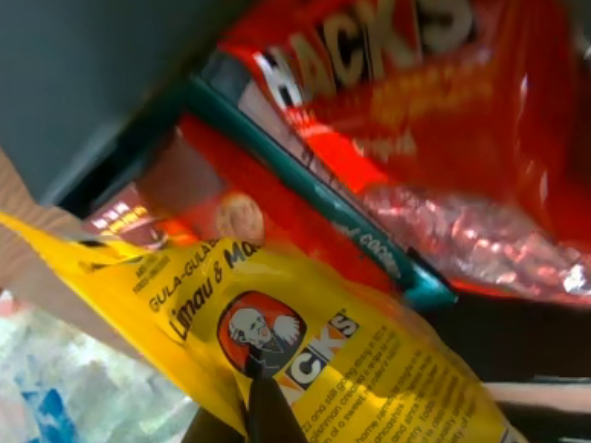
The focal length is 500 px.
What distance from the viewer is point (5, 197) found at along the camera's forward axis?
0.422 metres

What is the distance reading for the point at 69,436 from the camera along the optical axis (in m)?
0.996

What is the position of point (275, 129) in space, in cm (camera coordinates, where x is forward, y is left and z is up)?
(18.1, 0.8, 3.3)

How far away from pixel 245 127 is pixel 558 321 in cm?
14.2

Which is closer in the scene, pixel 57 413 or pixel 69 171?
pixel 69 171

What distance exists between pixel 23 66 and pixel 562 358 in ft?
0.718

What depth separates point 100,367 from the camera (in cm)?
106.6

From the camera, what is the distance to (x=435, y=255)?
0.209 meters

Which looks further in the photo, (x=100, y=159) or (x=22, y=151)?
(x=22, y=151)

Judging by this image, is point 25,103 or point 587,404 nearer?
point 25,103

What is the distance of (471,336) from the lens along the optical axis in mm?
227

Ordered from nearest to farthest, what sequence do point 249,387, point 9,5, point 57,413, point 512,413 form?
point 249,387
point 9,5
point 512,413
point 57,413

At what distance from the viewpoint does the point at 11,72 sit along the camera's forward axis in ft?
0.528

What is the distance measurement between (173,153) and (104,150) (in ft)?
0.075

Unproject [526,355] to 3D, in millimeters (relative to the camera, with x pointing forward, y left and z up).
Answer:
(207, -91, -53)

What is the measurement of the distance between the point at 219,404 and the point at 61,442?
1.113 metres

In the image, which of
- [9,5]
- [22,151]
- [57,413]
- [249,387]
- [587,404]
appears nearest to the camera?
[249,387]

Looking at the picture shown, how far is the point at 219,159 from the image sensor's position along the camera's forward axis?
17.6 centimetres

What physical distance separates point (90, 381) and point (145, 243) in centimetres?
101.2

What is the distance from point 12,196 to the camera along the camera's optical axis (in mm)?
413

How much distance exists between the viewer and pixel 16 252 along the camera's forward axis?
546mm

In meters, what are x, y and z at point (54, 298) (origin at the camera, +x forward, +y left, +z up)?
(0.670, 0.345, -0.110)

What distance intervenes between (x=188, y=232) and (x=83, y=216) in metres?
0.058
